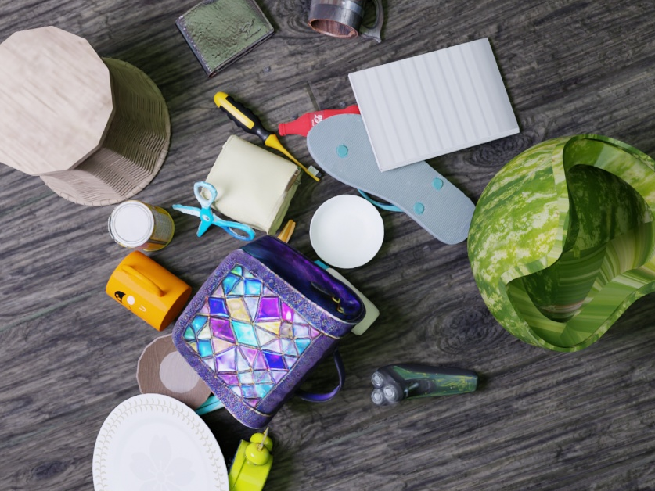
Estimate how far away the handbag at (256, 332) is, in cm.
95.8
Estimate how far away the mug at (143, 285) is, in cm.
101.7
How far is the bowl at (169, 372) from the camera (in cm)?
104.8
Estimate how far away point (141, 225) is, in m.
0.991
